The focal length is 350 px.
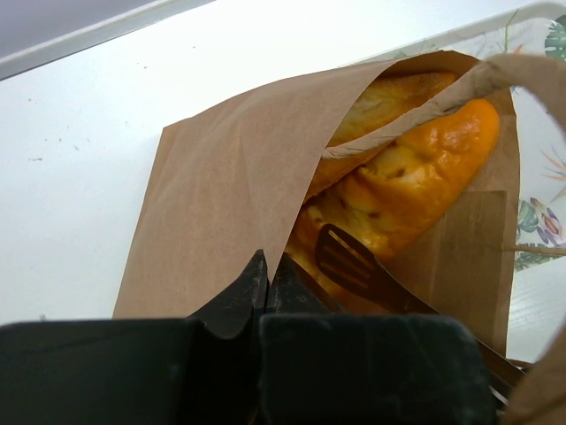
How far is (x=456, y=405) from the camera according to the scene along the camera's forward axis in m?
0.029

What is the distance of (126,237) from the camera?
1.420 feet

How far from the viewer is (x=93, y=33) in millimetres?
485

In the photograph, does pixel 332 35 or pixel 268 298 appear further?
pixel 332 35

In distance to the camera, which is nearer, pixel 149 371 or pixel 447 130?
pixel 149 371

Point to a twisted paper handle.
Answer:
(402, 124)

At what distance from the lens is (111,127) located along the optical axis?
456mm

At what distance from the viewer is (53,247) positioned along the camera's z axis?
43.7 centimetres

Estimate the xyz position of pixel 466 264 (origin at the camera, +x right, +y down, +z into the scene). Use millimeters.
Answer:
(125, 32, 237)

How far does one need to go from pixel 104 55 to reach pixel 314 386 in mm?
561

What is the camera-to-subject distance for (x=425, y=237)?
0.847 ft

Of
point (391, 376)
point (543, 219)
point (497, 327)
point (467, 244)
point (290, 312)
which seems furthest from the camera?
point (543, 219)

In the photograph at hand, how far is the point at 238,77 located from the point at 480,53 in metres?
0.312

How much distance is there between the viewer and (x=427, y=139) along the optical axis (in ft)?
0.713

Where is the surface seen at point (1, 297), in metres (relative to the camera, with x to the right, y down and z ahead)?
(-0.359, 0.102, 0.432)

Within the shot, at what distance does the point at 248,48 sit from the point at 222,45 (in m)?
0.037

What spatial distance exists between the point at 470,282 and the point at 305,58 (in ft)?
1.131

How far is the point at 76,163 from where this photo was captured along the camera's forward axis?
45.2 centimetres
